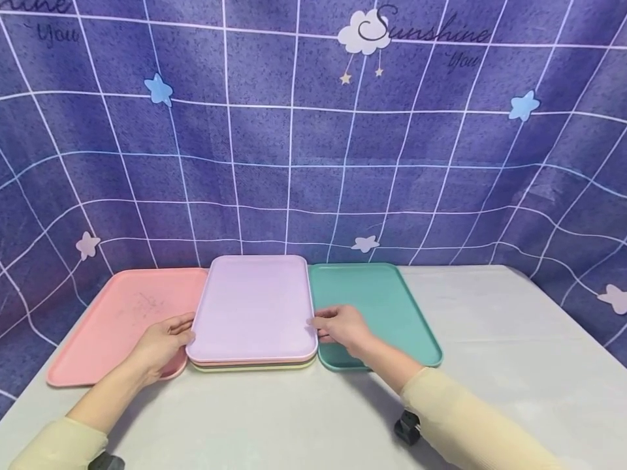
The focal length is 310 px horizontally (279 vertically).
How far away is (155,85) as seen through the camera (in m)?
0.485

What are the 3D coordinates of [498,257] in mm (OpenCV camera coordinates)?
(469, 63, 816)

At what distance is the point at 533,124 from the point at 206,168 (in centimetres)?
61.0

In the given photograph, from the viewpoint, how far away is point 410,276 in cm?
74.8

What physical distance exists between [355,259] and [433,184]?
0.842 ft

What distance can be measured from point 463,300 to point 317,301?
314 millimetres

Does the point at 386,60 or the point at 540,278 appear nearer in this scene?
the point at 386,60

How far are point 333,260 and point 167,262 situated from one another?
0.404 meters

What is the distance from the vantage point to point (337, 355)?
1.794 ft

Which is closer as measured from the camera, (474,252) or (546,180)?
(546,180)

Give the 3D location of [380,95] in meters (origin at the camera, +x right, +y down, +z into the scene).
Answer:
(0.109, -0.253, 0.515)

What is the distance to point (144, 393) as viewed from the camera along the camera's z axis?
1.566ft

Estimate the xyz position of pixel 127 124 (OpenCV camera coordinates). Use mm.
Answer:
(-324, -213, 524)

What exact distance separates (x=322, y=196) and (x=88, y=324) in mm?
537

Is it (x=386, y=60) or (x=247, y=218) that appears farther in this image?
(x=247, y=218)

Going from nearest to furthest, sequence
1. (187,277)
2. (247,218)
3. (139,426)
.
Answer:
(139,426)
(247,218)
(187,277)

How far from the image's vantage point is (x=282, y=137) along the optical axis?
1.775 ft

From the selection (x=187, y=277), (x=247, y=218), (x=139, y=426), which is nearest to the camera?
(x=139, y=426)

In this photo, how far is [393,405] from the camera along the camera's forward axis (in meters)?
0.472

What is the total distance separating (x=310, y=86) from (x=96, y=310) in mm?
636

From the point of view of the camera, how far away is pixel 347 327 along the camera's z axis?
1.596 ft

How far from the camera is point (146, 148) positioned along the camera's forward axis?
1.814 feet

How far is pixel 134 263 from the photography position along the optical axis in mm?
737
